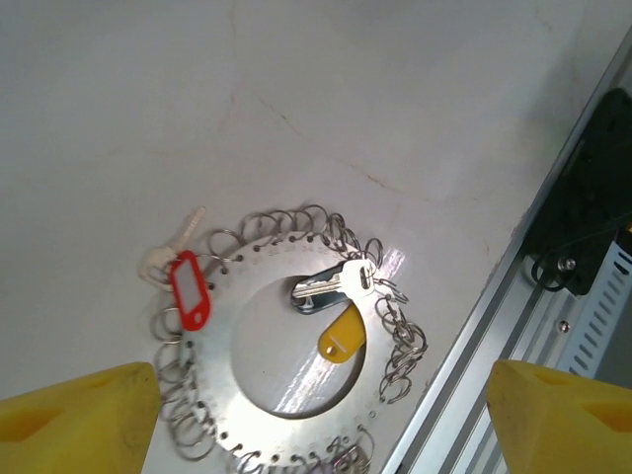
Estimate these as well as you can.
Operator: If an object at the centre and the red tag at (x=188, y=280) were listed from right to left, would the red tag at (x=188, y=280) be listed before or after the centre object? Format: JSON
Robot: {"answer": "after"}
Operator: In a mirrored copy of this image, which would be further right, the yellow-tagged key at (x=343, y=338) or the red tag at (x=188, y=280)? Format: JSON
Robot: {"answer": "the red tag"}
